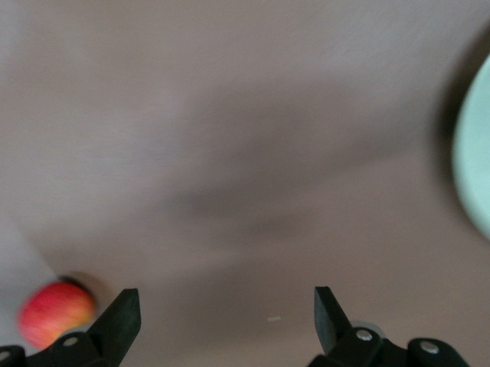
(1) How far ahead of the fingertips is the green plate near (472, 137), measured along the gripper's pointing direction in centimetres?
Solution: Roughly 5.9 cm ahead of the tips.
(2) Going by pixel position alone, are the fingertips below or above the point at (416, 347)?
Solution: In the picture, the fingertips are above the point at (416, 347).
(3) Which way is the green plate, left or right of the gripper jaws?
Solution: Right for the green plate.
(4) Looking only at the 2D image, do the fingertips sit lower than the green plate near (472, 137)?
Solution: Yes.
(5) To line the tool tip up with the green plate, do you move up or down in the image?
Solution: Up, as the camera sees it.
